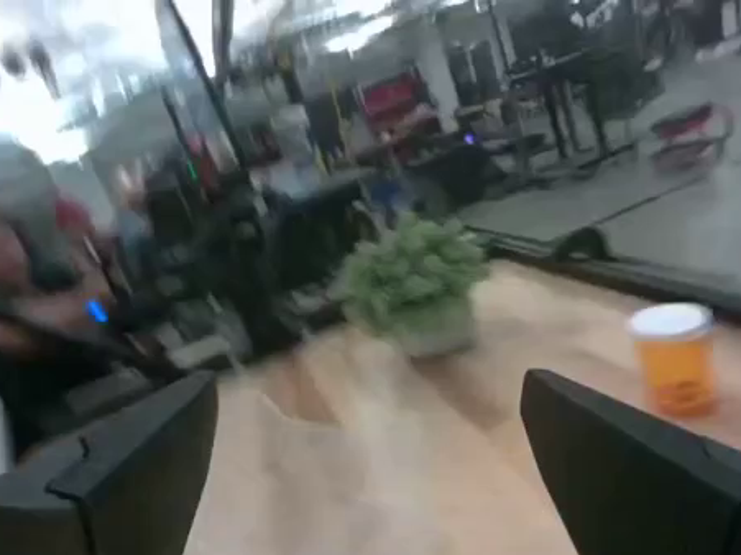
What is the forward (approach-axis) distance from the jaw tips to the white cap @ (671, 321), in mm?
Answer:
Estimated 230 millimetres.
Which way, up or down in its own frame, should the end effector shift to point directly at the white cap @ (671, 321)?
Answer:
It's down.
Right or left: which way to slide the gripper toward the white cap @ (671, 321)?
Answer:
Right.
